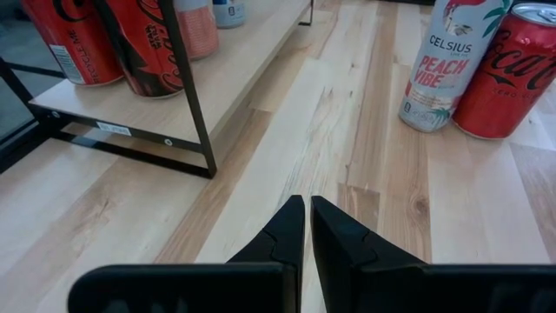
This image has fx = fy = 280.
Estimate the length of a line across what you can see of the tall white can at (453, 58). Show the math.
Physical size ~ 5.5 cm
Edge pixels: (422, 42), (475, 70)
Size in pixels = sqrt((475 - 422)**2 + (70 - 42)**2) = 60 px
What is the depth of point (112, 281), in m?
0.04
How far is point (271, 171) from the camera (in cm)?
27.7
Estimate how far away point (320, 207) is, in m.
0.09
